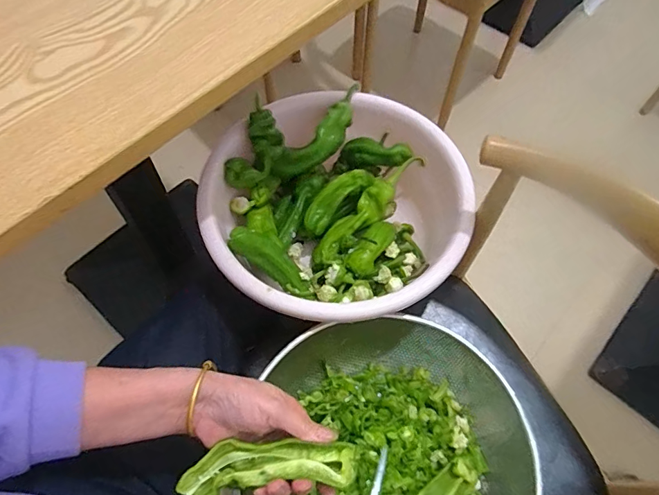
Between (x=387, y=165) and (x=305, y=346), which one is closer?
(x=305, y=346)

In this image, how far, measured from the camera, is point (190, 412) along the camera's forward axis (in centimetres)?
36.4

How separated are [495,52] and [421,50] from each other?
12.08 inches

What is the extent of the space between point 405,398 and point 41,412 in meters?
0.378

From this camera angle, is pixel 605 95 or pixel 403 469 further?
pixel 605 95

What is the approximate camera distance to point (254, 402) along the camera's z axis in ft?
1.193

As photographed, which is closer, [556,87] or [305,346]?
[305,346]

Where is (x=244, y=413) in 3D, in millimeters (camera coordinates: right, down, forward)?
(-70, 136, 361)

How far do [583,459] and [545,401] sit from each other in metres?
0.076

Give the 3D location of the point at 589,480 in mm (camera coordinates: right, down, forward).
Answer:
(311, 278, 524)

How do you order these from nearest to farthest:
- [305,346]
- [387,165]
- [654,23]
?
[305,346]
[387,165]
[654,23]

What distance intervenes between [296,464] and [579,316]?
889 millimetres

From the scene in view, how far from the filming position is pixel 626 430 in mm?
836

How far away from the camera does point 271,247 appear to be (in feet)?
1.816

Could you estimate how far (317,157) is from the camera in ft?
2.034

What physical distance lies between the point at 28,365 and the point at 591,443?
91.6cm

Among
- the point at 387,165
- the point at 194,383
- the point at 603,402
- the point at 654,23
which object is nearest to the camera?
the point at 194,383

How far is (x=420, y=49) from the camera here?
5.004 ft

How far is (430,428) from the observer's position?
51.6cm

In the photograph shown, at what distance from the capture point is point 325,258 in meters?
0.627

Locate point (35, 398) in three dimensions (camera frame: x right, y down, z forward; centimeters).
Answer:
(-21.7, 11.1, 32.8)

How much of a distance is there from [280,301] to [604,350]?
2.888ft

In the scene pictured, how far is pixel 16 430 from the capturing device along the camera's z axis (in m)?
0.312
